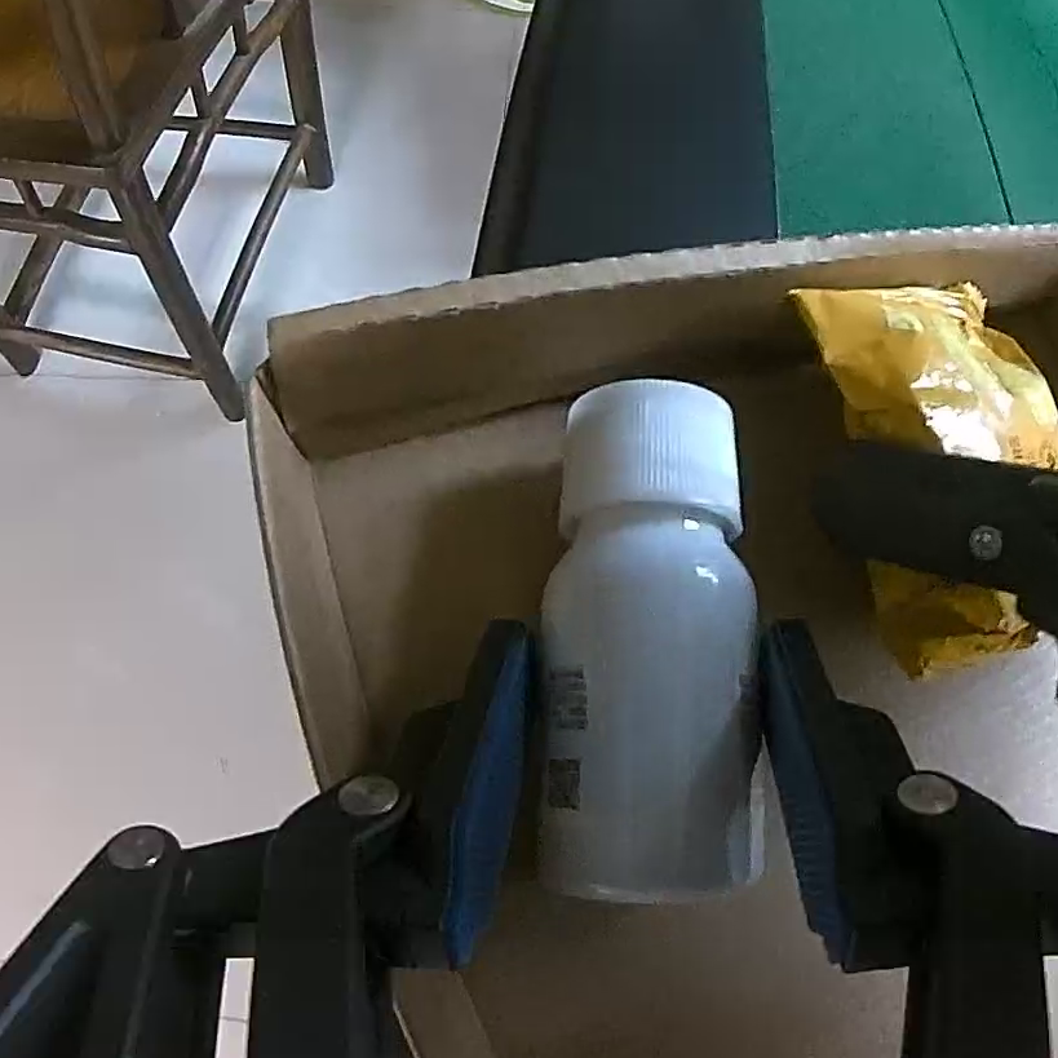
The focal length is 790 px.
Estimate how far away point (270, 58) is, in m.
1.105
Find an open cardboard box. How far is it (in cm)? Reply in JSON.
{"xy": [687, 296], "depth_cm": 13.3}
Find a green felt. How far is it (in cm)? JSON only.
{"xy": [977, 54], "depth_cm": 26.6}
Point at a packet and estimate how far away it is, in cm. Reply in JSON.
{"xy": [934, 407], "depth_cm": 12.6}
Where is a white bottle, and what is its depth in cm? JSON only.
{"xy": [651, 674], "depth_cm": 10.1}
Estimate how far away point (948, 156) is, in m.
0.233
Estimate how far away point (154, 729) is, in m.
0.737
